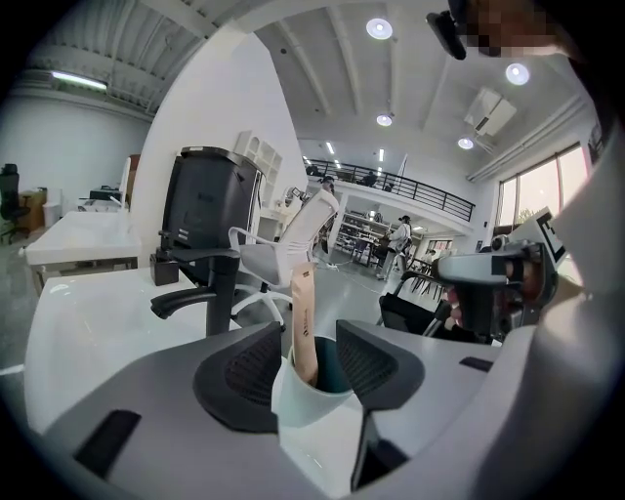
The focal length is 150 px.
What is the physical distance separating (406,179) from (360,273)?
14.423 ft

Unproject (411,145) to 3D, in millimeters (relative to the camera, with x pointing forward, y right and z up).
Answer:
(4462, 4067, 4177)

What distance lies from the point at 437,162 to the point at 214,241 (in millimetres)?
7447

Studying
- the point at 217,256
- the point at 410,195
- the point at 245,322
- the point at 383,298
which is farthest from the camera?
the point at 410,195

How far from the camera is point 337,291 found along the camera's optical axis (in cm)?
200.5

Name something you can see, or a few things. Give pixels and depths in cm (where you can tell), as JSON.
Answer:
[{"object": "toothbrush", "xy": [305, 311], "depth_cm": 12.7}, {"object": "cup", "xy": [296, 413]}]

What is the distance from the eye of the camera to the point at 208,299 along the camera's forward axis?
0.171 metres

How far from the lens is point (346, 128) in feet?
16.870

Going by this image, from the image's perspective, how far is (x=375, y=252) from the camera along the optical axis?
4336mm

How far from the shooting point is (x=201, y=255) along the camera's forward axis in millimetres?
138

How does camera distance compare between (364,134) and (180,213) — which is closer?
(180,213)

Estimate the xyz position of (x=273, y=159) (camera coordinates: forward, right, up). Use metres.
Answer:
(2.571, -0.698, 1.772)

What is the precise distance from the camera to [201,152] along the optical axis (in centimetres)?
71.5

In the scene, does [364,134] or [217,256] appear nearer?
[217,256]

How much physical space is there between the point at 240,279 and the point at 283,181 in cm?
287.8

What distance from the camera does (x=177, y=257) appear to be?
110mm

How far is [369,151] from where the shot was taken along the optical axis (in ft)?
17.950

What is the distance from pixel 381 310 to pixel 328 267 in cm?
236.6
